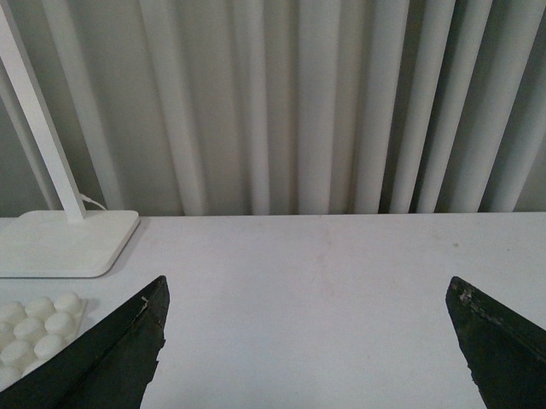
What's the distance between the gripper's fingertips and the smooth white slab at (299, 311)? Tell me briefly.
Something like 33 cm.
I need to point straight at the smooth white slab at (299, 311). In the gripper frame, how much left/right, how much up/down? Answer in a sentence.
The gripper should go 2 cm right and 24 cm down.
